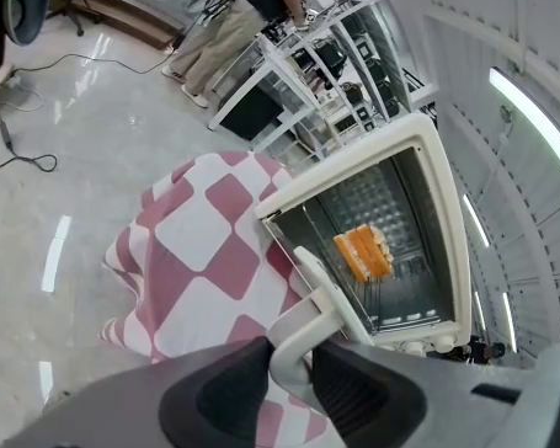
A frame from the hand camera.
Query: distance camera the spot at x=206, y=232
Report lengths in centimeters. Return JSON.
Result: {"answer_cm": 22.7}
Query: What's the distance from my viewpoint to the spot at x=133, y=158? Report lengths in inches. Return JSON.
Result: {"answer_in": 34.2}
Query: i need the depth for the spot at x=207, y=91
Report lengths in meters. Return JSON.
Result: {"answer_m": 1.632}
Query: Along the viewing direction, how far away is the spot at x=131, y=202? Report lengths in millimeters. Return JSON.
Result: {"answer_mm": 790}
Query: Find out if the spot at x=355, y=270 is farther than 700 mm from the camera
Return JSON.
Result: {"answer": false}
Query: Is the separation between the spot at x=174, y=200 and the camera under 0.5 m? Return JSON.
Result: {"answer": true}
